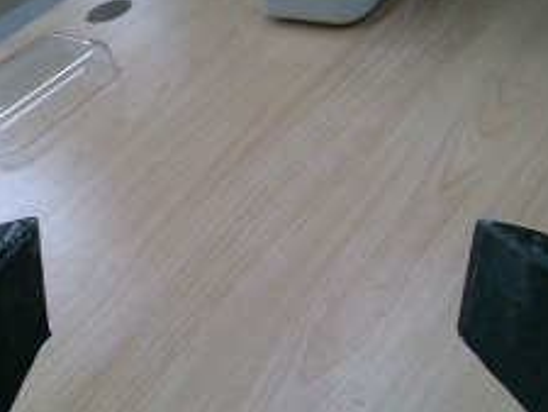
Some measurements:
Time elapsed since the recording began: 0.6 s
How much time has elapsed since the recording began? The elapsed time since the recording began is 0.6 s.
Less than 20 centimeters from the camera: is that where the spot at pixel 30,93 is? no
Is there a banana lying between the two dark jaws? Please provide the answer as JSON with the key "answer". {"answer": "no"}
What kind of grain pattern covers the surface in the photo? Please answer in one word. Woodgrain
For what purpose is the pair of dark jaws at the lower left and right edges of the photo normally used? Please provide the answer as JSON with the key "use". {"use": "gripping and holding objects"}
